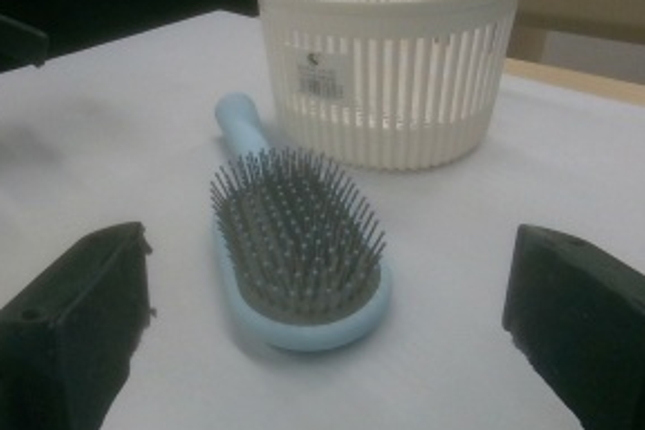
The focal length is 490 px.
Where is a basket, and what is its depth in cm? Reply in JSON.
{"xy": [386, 27], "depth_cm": 24.5}
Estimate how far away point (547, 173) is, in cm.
28.9
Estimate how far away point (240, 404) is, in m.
0.182
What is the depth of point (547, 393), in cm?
17.4
